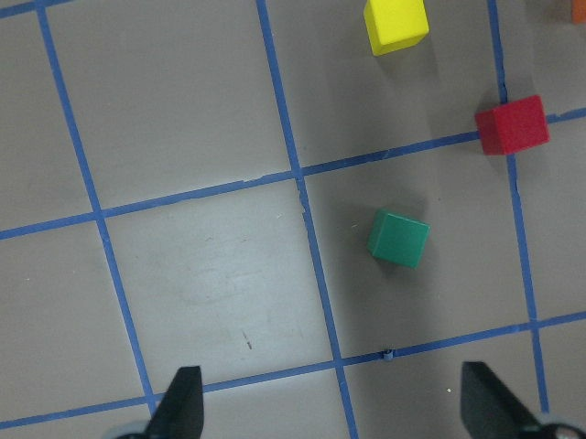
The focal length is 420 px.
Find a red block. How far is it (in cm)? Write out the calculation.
Position in the image: (514, 127)
Opposite edges: (506, 104), (520, 150)
Apparent size = sqrt((520 - 506)^2 + (150 - 104)^2) = 48 px
Physical size: about 4.8 cm
Depth = focal length * physical size / apparent size = 420 * 4.8 / 48 = 42.0 cm
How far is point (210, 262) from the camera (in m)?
0.504
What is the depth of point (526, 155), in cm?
48.2
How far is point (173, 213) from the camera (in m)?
0.496
